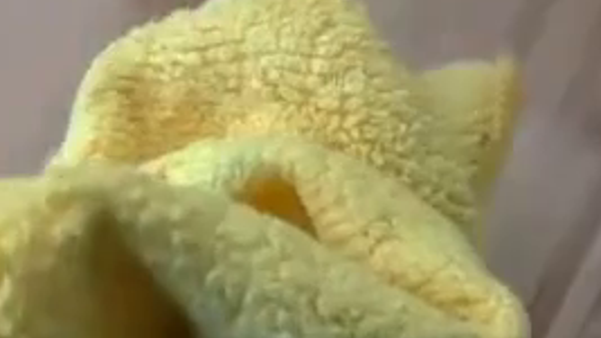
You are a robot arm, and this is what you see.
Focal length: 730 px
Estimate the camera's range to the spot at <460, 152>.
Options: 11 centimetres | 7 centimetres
11 centimetres

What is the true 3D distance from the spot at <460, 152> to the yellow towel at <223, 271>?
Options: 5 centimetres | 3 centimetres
5 centimetres

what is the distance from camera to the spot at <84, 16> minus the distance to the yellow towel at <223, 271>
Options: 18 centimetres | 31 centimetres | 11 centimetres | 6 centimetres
18 centimetres

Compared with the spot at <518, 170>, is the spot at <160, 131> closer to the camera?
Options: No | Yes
Yes

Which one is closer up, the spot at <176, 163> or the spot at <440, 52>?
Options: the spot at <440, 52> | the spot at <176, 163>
the spot at <176, 163>

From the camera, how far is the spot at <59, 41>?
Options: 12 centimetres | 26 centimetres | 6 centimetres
26 centimetres

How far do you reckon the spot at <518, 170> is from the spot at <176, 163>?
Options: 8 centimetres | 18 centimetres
18 centimetres

